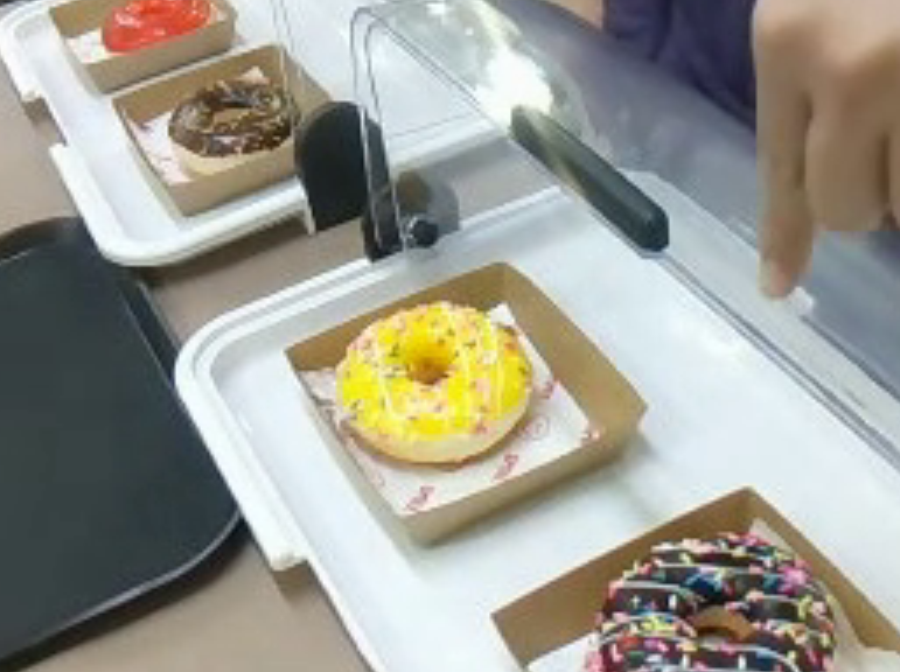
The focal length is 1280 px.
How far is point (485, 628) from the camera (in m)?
0.512
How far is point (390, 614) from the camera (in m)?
0.529
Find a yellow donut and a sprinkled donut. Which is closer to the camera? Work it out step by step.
Yellow donut: at (439, 376), depth ≈ 59.5 cm
Sprinkled donut: at (719, 631), depth ≈ 47.0 cm
Comparison: 47.0 < 59.5
Answer: sprinkled donut
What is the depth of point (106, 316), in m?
0.716
